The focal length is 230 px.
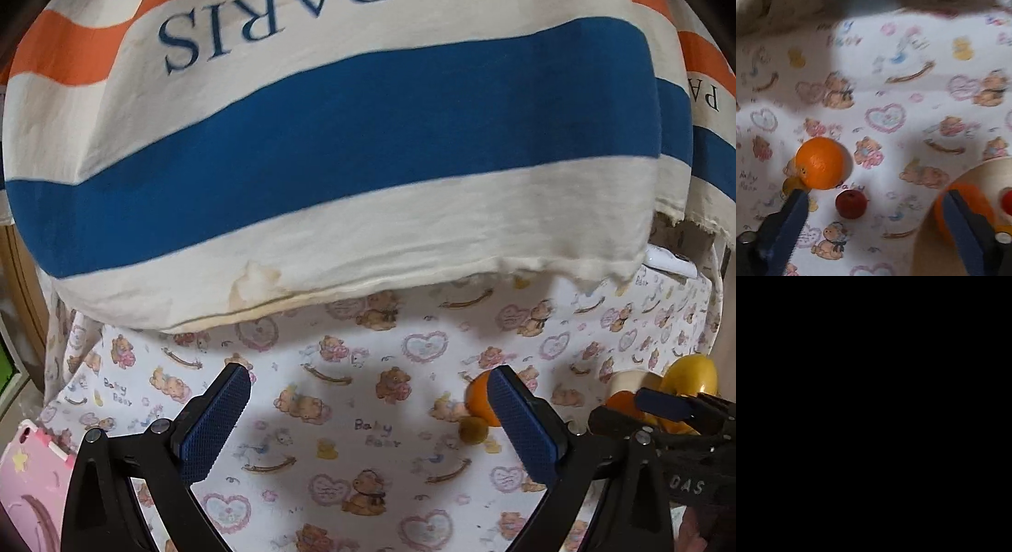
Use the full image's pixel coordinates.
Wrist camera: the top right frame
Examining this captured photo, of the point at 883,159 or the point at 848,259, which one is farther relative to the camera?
the point at 883,159

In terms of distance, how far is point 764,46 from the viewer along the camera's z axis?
171 mm

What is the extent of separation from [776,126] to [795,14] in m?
0.135

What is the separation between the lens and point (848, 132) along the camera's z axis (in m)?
0.221

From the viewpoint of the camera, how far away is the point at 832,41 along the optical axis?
0.526 ft

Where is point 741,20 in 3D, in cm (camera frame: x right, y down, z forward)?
(-15.8, -13.8, 20.6)

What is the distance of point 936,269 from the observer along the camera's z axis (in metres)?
0.137

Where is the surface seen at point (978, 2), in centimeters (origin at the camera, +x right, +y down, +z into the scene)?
(10.3, -13.3, 17.5)

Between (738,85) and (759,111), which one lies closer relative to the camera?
(738,85)

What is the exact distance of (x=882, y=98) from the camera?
19.0 cm

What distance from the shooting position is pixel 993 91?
0.554 ft

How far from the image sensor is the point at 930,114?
0.636 feet

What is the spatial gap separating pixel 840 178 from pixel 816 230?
54mm

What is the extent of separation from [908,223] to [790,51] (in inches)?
6.98

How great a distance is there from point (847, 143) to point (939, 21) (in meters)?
0.145

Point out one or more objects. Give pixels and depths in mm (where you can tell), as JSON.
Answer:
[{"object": "small yellow-orange fruit", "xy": [1011, 232]}, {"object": "small yellow-brown fruit", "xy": [791, 184]}, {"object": "dark red fruit", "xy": [852, 203], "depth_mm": 184}]

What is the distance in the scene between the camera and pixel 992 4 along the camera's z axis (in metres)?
0.165

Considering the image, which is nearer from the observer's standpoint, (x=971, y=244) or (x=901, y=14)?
(x=971, y=244)
